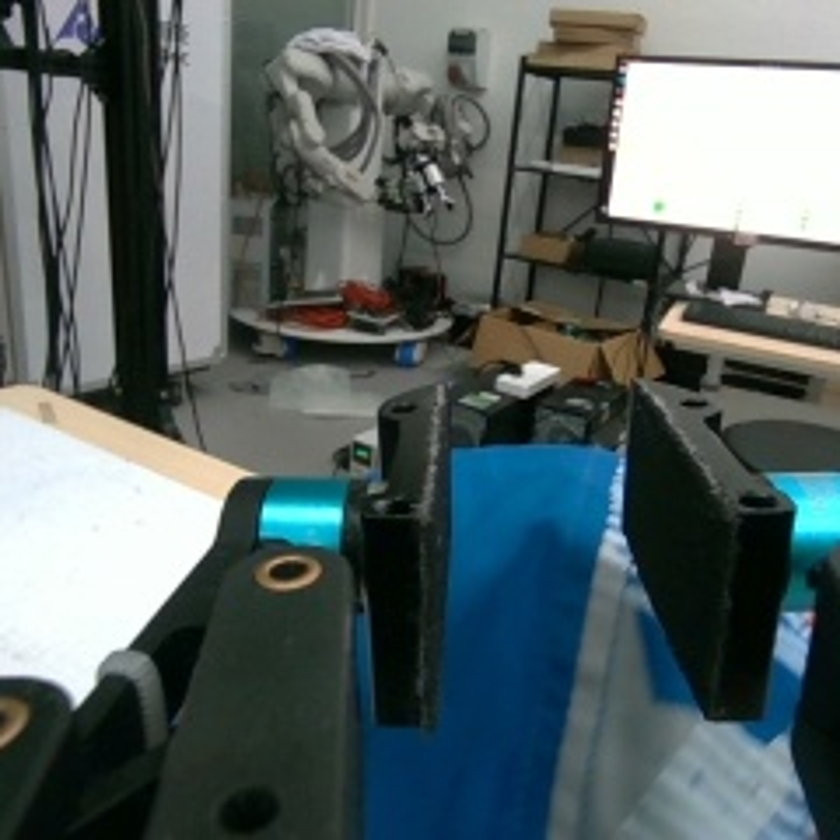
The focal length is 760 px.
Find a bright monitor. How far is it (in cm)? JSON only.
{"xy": [757, 148], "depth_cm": 162.4}
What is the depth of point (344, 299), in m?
3.21
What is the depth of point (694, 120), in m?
1.66
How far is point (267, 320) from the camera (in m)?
3.14
